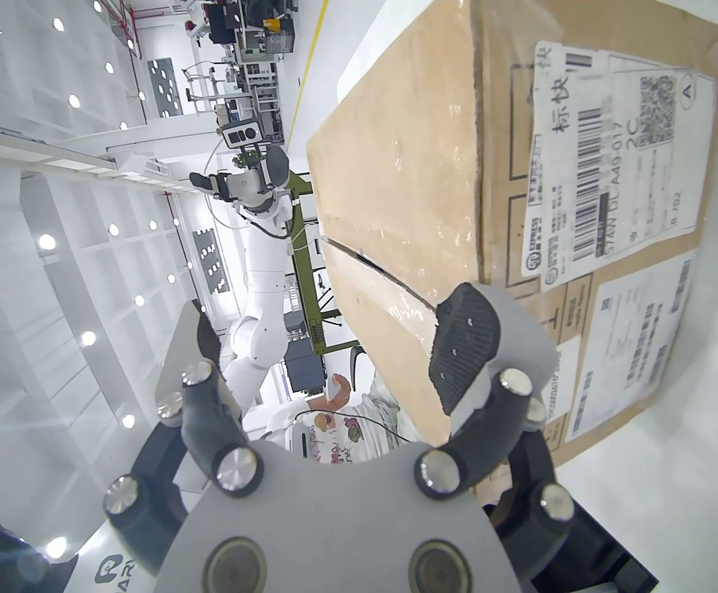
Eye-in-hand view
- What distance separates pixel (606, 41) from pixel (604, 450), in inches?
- 12.0 in
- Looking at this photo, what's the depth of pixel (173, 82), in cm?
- 539.5 cm
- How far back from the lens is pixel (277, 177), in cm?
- 40.9 cm
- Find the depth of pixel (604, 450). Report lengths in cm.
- 21.5 cm
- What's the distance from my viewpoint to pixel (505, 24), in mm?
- 65 mm
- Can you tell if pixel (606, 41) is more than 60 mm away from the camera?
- yes
